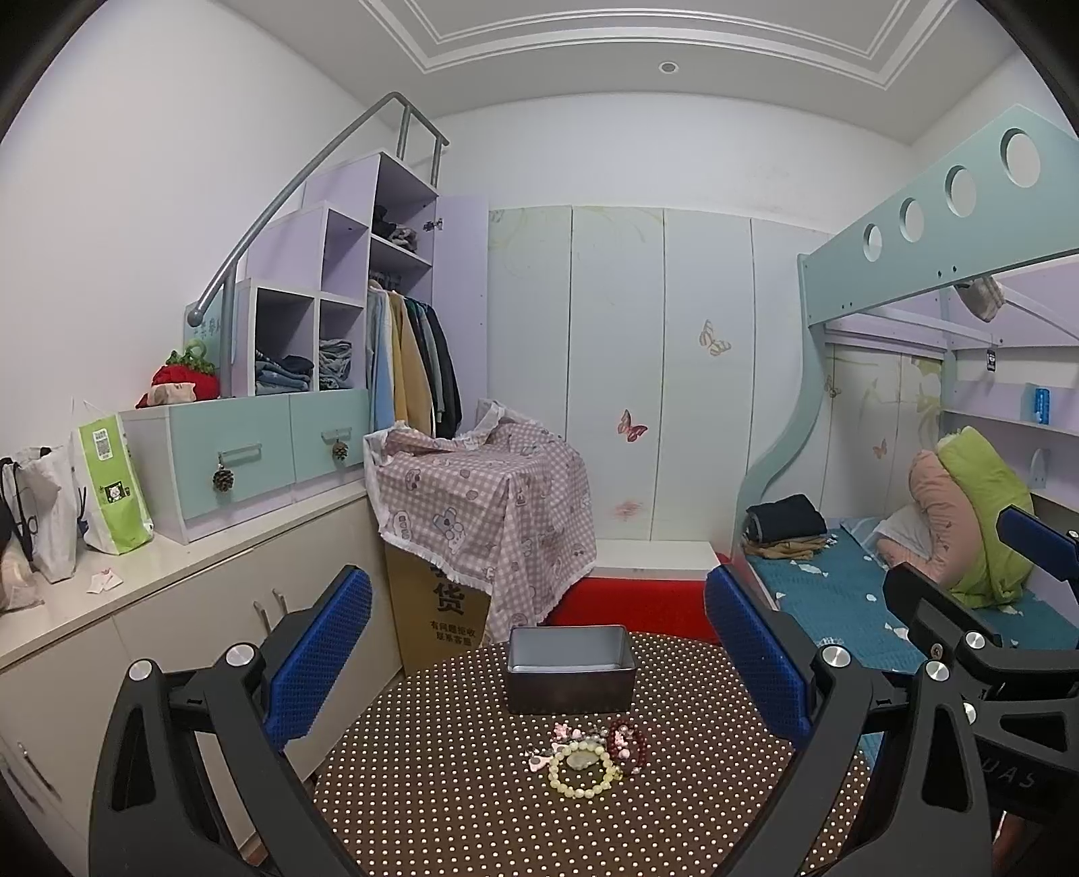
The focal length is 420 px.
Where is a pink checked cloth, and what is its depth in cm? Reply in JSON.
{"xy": [486, 500], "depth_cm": 106.7}
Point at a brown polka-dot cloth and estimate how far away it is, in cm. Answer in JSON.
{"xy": [439, 797], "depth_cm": 28.3}
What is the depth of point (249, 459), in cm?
81.9
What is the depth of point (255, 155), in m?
0.92
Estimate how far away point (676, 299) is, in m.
1.61
